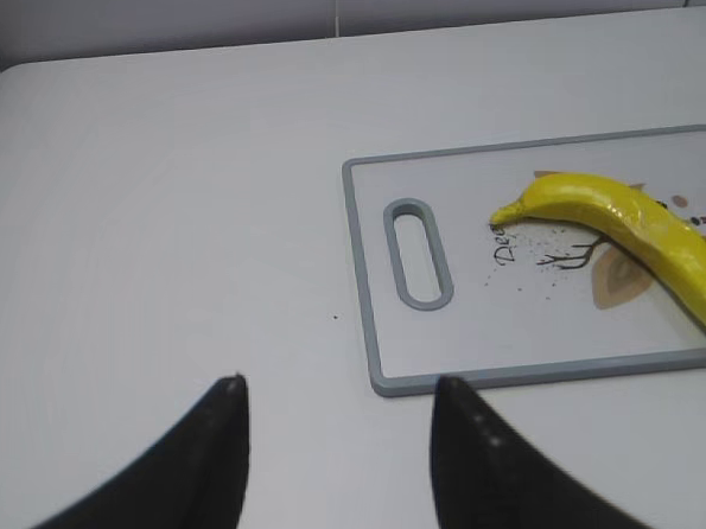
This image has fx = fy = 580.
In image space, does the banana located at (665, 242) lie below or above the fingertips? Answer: Above.
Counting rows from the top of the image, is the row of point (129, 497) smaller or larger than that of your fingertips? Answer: Larger.
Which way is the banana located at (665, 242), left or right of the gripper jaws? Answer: Right.
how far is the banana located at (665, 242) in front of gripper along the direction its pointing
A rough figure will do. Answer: 11 in.
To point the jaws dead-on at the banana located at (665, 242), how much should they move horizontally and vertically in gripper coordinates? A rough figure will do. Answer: 9 in to the right; 2 in down.
